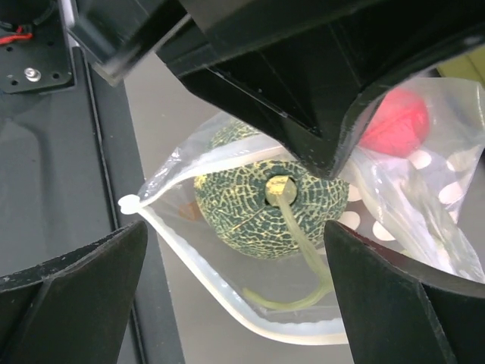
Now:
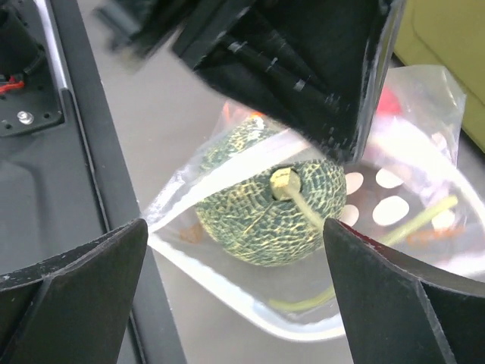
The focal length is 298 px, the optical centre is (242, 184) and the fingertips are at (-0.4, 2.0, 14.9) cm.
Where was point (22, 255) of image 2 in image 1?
[22, 227]
